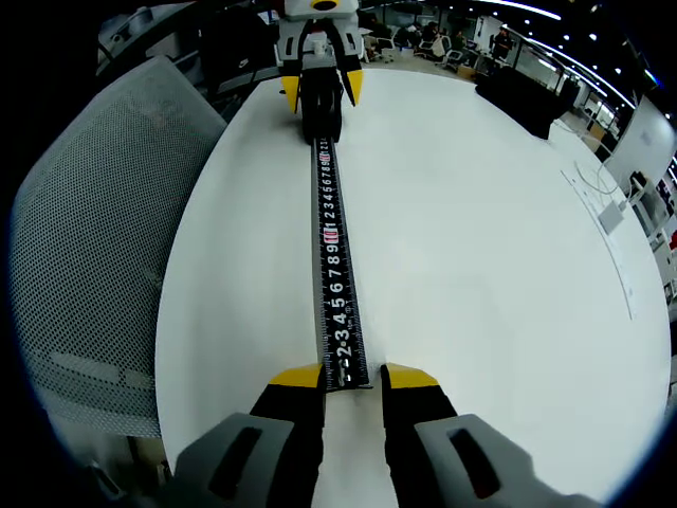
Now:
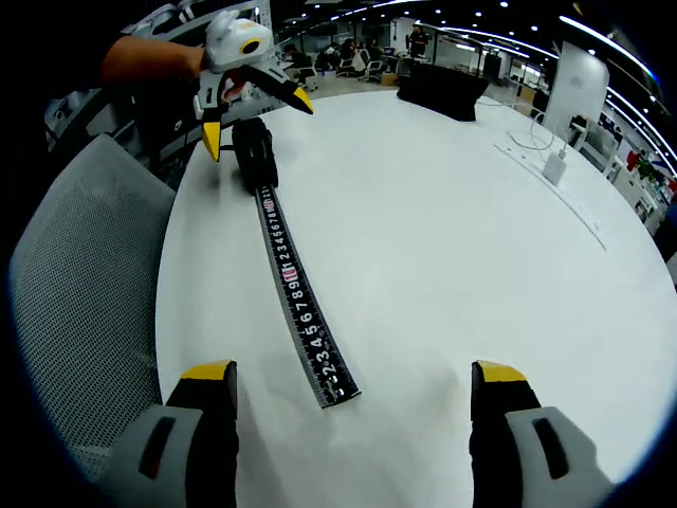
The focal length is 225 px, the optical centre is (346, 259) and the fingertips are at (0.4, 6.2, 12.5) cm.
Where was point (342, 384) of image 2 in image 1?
[353, 371]
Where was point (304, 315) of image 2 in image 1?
[334, 285]
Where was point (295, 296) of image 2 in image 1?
[330, 261]
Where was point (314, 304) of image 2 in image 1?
[349, 276]
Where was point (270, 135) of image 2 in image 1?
[341, 89]
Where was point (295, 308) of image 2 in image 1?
[327, 274]
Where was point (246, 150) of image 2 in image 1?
[314, 98]
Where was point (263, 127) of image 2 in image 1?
[337, 78]
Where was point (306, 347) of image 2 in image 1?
[327, 320]
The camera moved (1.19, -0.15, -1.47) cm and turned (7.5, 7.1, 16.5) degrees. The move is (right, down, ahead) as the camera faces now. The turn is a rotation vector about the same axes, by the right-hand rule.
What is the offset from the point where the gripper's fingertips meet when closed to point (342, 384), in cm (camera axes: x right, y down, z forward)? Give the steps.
In image 1: (353, 371)
Lens distortion: too large to triangulate
Depth by eye: about 12.0 cm
Right of the camera: about -0.3 cm
Down from the camera: about 7.4 cm
Offset = (right, down, depth) - fingertips = (-0.3, 7.4, 12.0) - (0.4, 6.2, 12.5) = (-0.7, 1.2, -0.5) cm
Is that point where the fingertips would close? maybe
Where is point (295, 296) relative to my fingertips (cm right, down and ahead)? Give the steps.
In image 1: (330, 261)
Lens distortion: too large to triangulate
Depth by eye: about 16.0 cm
Right of the camera = (x - centre x) * depth / focal length = (295 - 346) * 16.0 / 225 = -3.6 cm
Down from the camera = (y - centre y) * depth / focal length = (296 - 259) * 16.0 / 225 = 2.6 cm
Offset = (right, down, depth) - fingertips = (-3.6, 2.6, 16.0) - (0.4, 6.2, 12.5) = (-4.0, -3.6, 3.5) cm
Is that point where the fingertips would close? no
